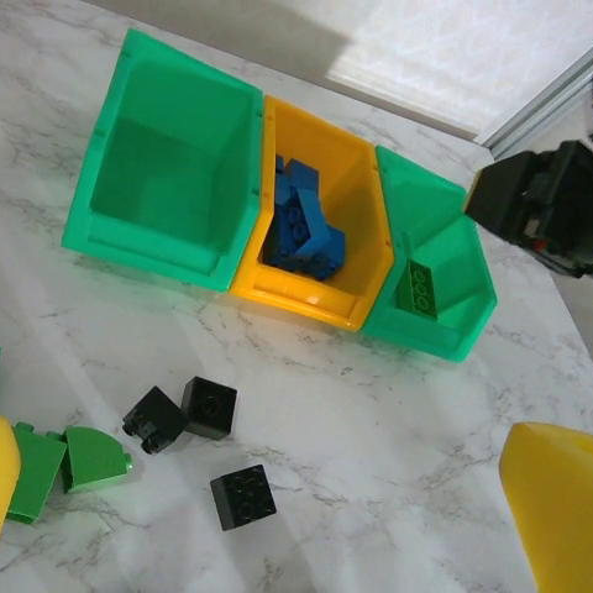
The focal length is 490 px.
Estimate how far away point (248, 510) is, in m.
0.298
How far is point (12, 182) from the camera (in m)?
0.352
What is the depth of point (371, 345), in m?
0.445
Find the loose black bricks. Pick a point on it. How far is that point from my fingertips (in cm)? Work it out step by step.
Where the fingertips would meet: at (259, 445), depth: about 9.5 cm
Loose black bricks: at (243, 497), depth: about 30.0 cm
Ahead = object depth - fingertip depth = 30.0 - 9.5 = 20.5 cm
Right of the fingertips: about -0.7 cm
Down from the fingertips: about 9.6 cm
Total distance = sqrt(ahead^2 + right^2 + down^2) = sqrt(20.5^2 + (-0.7)^2 + 9.6^2) = 22.6 cm
